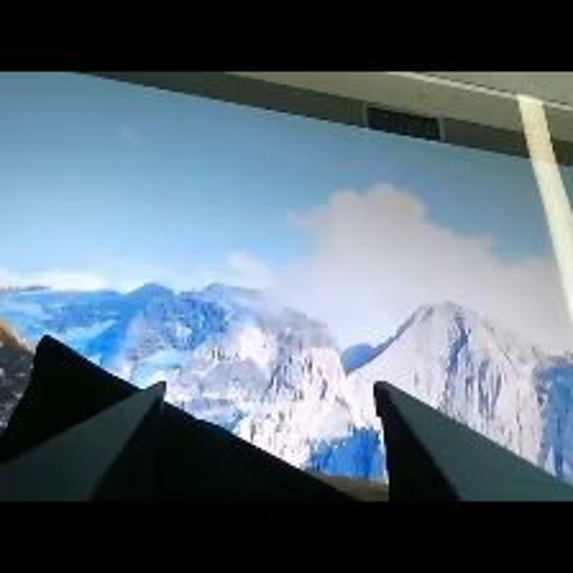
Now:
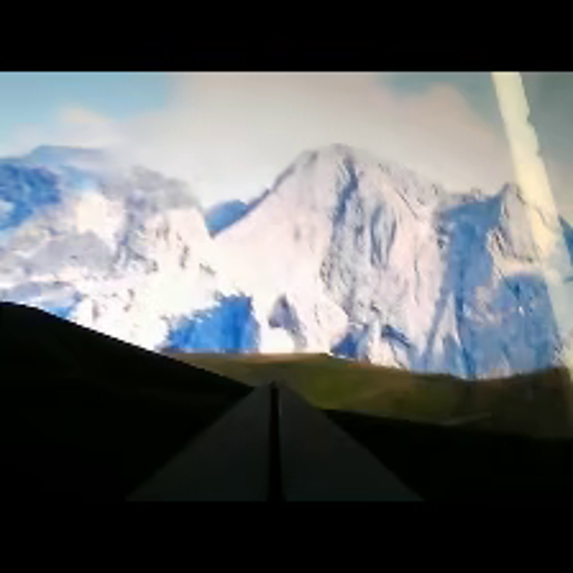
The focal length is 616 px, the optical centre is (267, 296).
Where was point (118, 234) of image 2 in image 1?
[272, 363]
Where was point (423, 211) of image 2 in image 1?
[524, 369]
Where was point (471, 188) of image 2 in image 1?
[565, 351]
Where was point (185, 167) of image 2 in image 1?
[327, 312]
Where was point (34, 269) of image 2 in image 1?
[206, 387]
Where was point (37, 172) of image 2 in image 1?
[209, 305]
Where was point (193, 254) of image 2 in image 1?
[331, 388]
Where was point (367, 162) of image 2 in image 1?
[474, 321]
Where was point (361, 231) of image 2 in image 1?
[471, 382]
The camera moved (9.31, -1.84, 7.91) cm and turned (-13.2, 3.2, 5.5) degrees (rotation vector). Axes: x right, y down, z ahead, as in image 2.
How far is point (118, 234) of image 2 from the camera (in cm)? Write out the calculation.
Match in image 1: (272, 363)
Lens distortion: small
Without the rotation = (272, 363) rotated by (13.2, -3.2, -5.5) degrees = (237, 221)
Disparity in x = 237 - 118 = 119 px
Pixels from centre = 237 - 267 = -30 px
Depth = (focal length · move right - pixels from centre · move ahead) / disparity = (616 · 9.31 - (-30) · 7.91) / 119 = (5734.96 - (-237.3)) / 119 = 5972.26 / 119 = 50.2 cm
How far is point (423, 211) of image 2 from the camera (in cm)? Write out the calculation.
Match in image 1: (524, 369)
Lens distortion: small
Without the rotation = (524, 369) rotated by (13.2, -3.2, -5.5) degrees = (484, 204)
Disparity in x = 484 - 423 = 61 px
Pixels from centre = 484 - 267 = 217 px
Depth = (focal length · move right - pixels from centre · move ahead) / disparity = (616 · 9.31 - 217 · 7.91) / 61 = (5734.96 - 1716.47) / 61 = 4018.49 / 61 = 65.9 cm
